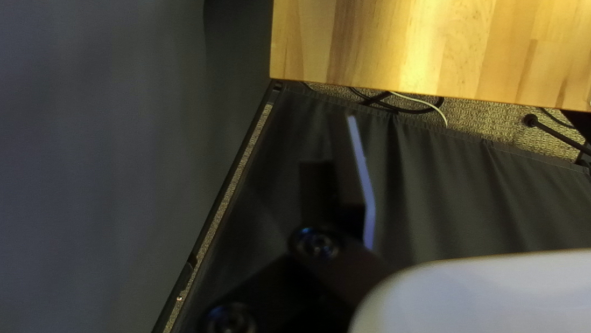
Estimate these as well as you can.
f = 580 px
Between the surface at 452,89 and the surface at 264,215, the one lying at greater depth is the surface at 264,215.
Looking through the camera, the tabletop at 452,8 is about 0.488 m away.
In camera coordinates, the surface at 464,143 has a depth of 1.185 m.
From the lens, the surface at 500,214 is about 0.995 m away.
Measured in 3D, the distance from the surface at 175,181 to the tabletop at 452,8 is 0.344 m.
